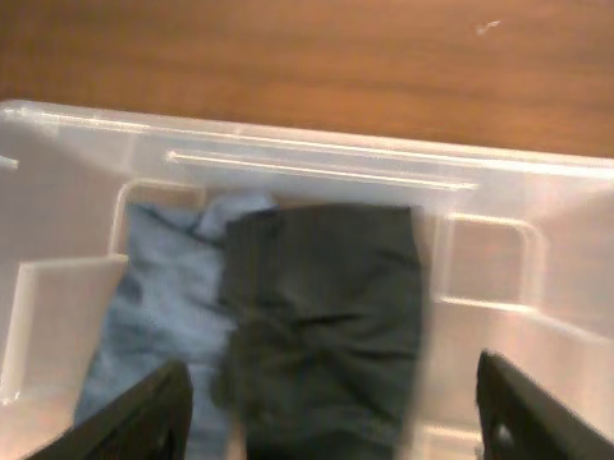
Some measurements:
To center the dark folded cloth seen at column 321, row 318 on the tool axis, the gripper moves 0.002 meters to the right and 0.113 meters down.
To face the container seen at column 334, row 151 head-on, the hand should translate 0.008 meters to the right and 0.017 meters up.
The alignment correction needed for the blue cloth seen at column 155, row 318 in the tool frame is 0.119 meters to the left and 0.114 meters down.
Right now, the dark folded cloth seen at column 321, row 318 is 0.208 meters from the gripper tips.
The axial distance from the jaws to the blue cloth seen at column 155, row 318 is 0.174 meters.
